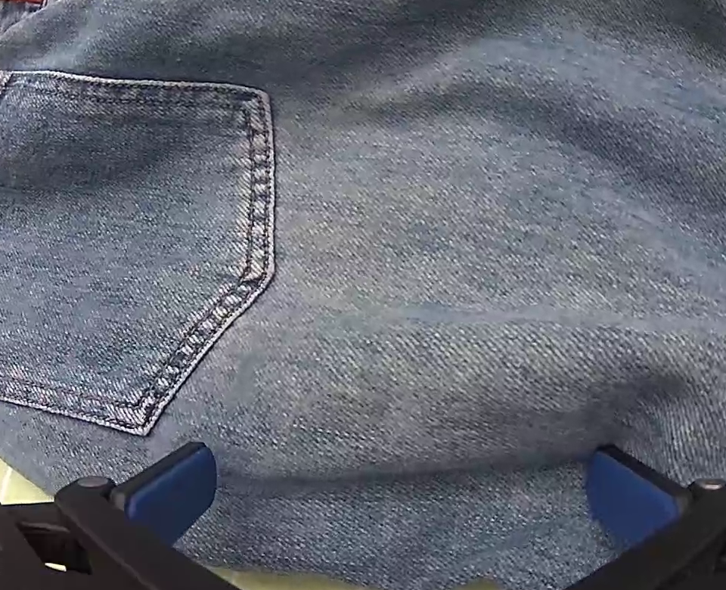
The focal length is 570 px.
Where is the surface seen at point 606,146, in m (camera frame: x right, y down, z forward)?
(0.077, -0.048, 0.159)

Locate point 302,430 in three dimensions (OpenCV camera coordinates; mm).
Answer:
(-18, 39, 155)

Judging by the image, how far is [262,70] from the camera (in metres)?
0.195

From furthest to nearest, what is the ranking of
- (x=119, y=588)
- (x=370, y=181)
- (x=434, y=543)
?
(x=370, y=181) → (x=434, y=543) → (x=119, y=588)

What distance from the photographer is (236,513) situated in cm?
16.0

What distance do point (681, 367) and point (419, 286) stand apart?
0.080m

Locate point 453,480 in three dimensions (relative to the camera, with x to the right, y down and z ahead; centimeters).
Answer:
(2.5, 5.2, 14.8)

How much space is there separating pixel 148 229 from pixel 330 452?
113 mm

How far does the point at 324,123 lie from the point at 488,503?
0.140m

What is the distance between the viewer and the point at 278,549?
155 millimetres

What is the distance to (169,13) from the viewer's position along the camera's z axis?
18.8 centimetres

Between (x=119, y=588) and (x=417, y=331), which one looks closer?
(x=119, y=588)

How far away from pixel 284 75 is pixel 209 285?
82 millimetres

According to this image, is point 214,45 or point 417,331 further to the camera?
point 214,45

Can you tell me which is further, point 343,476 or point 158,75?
point 158,75

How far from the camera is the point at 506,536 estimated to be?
0.142 metres

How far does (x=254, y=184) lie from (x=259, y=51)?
5.1 cm

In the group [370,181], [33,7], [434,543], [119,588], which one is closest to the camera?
[119,588]

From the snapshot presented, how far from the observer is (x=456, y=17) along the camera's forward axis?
0.579 feet

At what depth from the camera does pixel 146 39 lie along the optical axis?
194 mm

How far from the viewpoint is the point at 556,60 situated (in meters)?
0.166

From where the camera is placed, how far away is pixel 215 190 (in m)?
0.198

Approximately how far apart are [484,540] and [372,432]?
0.045m
